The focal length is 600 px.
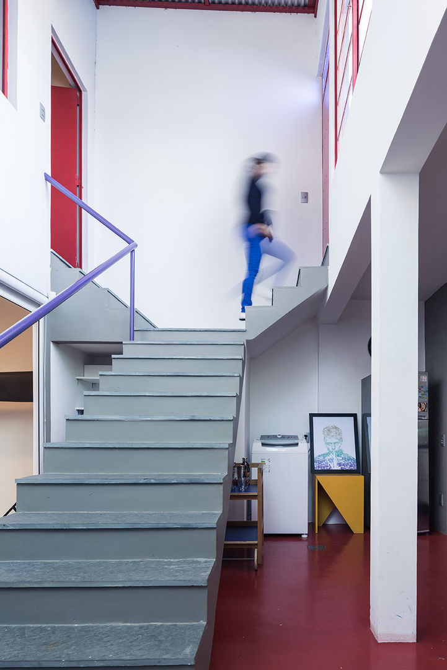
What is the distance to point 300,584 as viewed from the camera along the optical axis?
416 centimetres

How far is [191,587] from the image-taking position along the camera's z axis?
2.36 meters

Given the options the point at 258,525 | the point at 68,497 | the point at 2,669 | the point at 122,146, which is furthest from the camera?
the point at 122,146

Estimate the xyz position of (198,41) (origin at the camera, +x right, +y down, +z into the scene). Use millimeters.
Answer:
(-288, -3414, 7027)

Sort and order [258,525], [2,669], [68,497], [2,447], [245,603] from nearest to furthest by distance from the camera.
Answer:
1. [2,669]
2. [68,497]
3. [245,603]
4. [258,525]
5. [2,447]

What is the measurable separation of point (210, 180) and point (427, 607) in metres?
4.90

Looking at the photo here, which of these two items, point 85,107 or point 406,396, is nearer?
point 406,396

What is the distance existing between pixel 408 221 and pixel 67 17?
4352 millimetres

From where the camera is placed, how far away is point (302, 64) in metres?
7.03

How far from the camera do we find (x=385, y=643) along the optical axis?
3.01 metres

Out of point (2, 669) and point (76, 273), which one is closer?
point (2, 669)

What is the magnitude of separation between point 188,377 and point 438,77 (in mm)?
2482

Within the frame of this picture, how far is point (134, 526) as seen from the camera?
2674 mm

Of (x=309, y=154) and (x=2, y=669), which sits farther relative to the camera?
(x=309, y=154)

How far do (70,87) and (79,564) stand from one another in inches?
211

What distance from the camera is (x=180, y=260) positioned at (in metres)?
6.82

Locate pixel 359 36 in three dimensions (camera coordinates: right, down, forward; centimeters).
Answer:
(88, -193, 391)

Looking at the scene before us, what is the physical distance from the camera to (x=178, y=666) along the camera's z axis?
2.06m

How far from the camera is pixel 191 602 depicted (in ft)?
7.79

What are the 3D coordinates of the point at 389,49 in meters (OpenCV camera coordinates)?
(0.76, -1.30, 2.76)

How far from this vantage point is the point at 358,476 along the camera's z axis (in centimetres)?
607

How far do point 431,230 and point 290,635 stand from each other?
289cm

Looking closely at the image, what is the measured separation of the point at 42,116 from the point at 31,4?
0.82 meters
